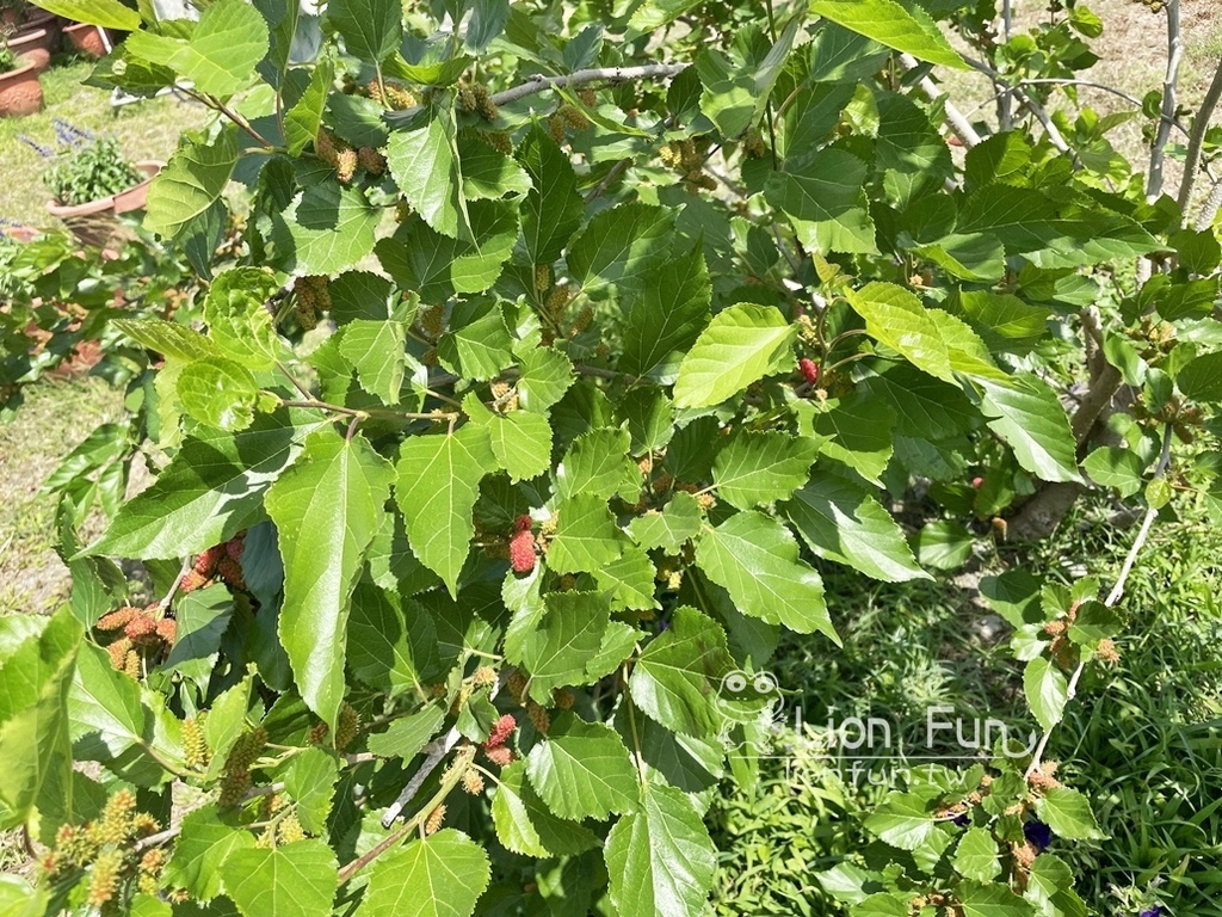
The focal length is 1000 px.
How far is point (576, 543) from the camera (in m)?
0.85
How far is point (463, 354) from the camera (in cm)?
85.8
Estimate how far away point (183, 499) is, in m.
0.79
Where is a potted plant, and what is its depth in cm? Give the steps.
Position in the image: (93, 184)
Edges: (54, 121), (124, 234)
Span in pixels = √((124 - 54)² + (234 - 121)²) = 133 px
True span ≈ 38.8 cm
Distance = focal length × true span / span in pixels = 1000 × 38.8 / 133 = 291.7 cm
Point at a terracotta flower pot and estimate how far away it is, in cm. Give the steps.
Position in the image: (105, 211)
Edges: (71, 232), (164, 164)
Span in pixels = √((164 - 71)² + (232 - 164)²) = 115 px
True span ≈ 32.4 cm
Distance = focal length × true span / span in pixels = 1000 × 32.4 / 115 = 281.7 cm
